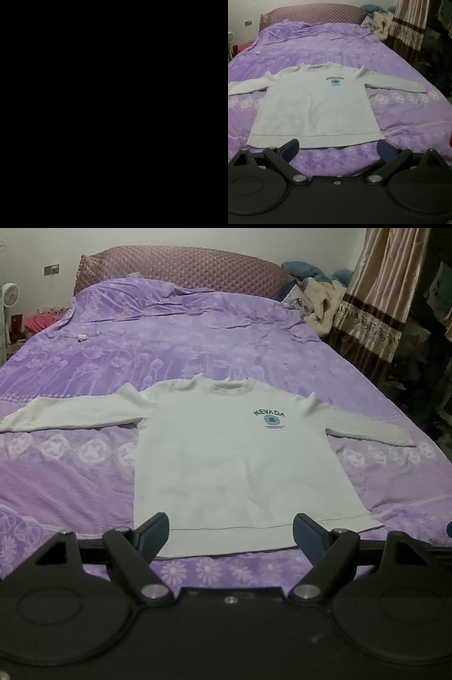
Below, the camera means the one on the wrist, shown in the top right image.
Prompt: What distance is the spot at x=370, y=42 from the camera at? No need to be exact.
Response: About 135 cm

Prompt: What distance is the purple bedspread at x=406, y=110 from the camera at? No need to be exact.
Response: About 54 cm

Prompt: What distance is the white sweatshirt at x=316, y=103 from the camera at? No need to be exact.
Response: About 53 cm

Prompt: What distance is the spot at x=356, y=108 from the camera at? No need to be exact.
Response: About 52 cm

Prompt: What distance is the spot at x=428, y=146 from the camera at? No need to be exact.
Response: About 34 cm

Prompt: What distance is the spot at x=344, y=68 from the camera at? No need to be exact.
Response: About 78 cm

